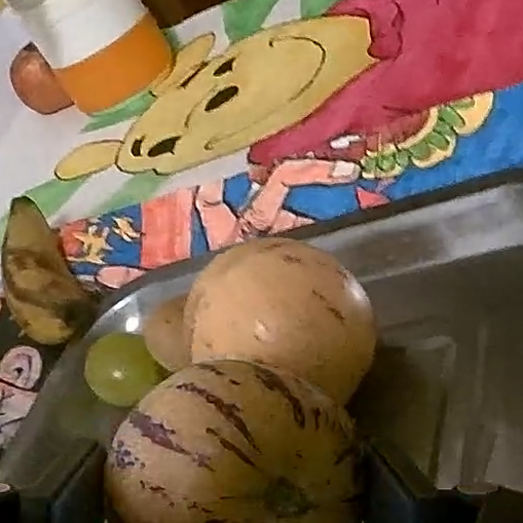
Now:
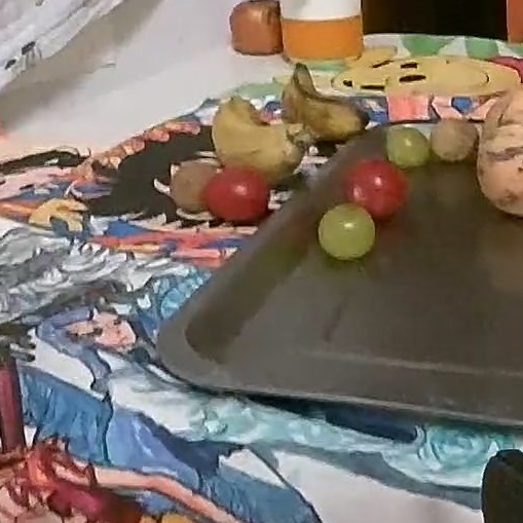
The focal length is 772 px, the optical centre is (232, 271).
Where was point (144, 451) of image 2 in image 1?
out of view
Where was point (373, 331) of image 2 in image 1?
out of view
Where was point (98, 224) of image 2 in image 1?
out of view
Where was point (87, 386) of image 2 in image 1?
out of view
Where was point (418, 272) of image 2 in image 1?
out of view
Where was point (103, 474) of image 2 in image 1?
out of view
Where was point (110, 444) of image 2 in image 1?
out of view
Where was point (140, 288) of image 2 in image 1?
out of view
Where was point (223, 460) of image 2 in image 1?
out of view
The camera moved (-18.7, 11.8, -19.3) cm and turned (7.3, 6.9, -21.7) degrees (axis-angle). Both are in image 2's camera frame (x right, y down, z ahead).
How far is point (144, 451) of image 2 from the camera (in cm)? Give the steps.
Match in image 1: out of view, so can't triangulate
Depth by eye ≈ 23.4 cm
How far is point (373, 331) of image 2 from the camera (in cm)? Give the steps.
Match in image 1: out of view, so can't triangulate
Depth by eye ≈ 28.7 cm
